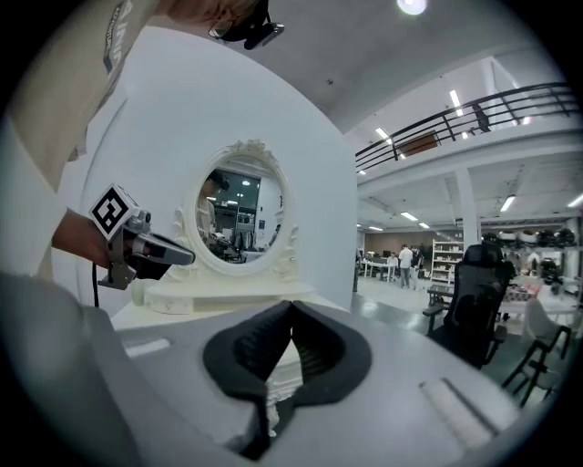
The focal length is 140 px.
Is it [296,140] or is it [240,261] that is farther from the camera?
[296,140]

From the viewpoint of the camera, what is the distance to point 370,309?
7.620 ft

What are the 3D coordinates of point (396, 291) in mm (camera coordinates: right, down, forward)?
(3041, 1715, 3291)

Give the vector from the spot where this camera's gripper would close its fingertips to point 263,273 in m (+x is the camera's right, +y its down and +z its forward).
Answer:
(-0.144, 0.157, 0.584)

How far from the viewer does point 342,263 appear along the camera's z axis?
101.6 centimetres

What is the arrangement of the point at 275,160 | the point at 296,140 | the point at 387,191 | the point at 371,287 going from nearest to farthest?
the point at 275,160, the point at 296,140, the point at 387,191, the point at 371,287

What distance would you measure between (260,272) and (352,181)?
1.057m

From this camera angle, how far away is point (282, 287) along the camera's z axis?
0.696 metres

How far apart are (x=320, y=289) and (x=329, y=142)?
1.160 metres

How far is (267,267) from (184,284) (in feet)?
1.331

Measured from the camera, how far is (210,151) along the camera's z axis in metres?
0.601

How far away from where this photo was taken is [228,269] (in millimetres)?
604

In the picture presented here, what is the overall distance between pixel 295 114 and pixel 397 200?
4.016 m

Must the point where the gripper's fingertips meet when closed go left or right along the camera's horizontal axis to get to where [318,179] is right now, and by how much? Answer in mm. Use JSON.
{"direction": "right", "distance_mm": 189}

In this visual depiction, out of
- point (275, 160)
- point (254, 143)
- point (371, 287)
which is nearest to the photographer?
point (254, 143)

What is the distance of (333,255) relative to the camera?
97.5 centimetres

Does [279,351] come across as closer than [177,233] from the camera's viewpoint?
Yes

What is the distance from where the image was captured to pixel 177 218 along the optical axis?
1.645 feet

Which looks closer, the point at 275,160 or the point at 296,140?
the point at 275,160

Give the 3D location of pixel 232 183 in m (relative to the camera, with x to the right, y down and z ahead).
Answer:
(-0.320, -0.262, 0.678)

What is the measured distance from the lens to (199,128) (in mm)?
569

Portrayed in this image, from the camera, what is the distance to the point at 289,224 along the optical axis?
0.760 metres

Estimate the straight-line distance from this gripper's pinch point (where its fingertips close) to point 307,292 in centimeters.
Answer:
61.3

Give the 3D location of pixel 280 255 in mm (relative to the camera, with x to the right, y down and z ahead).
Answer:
(-69, 125, 736)

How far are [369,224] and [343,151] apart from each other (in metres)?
4.117

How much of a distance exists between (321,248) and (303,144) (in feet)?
2.467

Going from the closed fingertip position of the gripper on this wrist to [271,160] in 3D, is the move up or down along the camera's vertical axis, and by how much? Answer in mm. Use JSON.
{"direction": "up", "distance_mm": 455}
